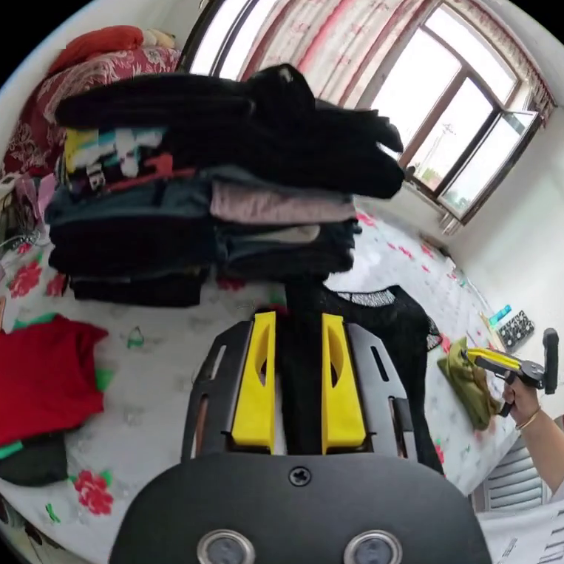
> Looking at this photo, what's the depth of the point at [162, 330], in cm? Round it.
Depth: 40 centimeters.
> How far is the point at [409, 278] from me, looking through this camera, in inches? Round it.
42 inches.
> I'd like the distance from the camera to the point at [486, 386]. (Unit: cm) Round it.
The depth is 45 centimeters.
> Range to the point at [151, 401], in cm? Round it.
Looks like 29 centimeters.
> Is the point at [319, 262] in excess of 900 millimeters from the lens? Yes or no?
No
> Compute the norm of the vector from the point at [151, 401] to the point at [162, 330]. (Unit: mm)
I'd say 153 millimeters.
